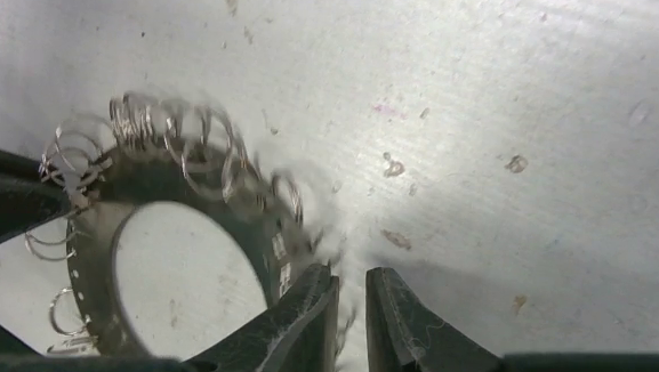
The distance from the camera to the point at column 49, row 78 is 22.2 centimeters.
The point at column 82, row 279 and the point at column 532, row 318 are 20.4 centimeters apart.
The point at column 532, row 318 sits 14.4 centimeters from the camera.
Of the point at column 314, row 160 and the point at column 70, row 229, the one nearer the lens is the point at column 314, row 160.
